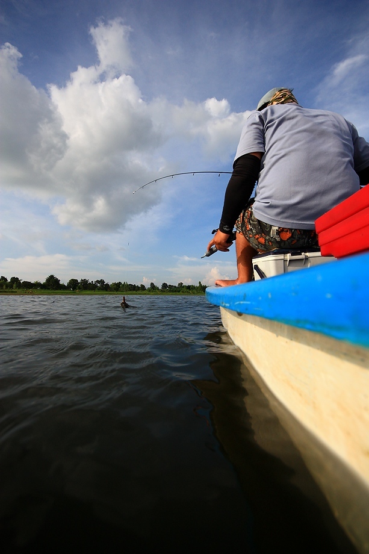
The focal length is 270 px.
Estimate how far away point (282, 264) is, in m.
1.11
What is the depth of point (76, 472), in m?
0.69
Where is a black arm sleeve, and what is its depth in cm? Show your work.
Position in the image: (239, 189)
Opposite edges: (224, 232), (252, 154)
Apparent size = sqrt((252 - 224)**2 + (232 - 154)**2) = 83 px
True size ~ 36.2 cm
Distance = focal length * true size / apparent size = 270 * 36.2 / 83 = 117.8 cm
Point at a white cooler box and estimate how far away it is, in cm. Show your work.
Position in the image: (285, 262)
Opposite edges: (253, 267), (334, 258)
Apparent size = sqrt((334 - 253)**2 + (267 - 258)**2) = 81 px
True size ~ 34.0 cm
Distance = focal length * true size / apparent size = 270 * 34.0 / 81 = 113.3 cm
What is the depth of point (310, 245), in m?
1.16
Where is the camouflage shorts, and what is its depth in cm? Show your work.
Position in the image: (272, 233)
Opposite edges: (236, 224), (318, 245)
Apparent size = sqrt((318 - 236)**2 + (245 - 224)**2) = 85 px
True size ~ 35.7 cm
Distance = focal length * true size / apparent size = 270 * 35.7 / 85 = 113.4 cm
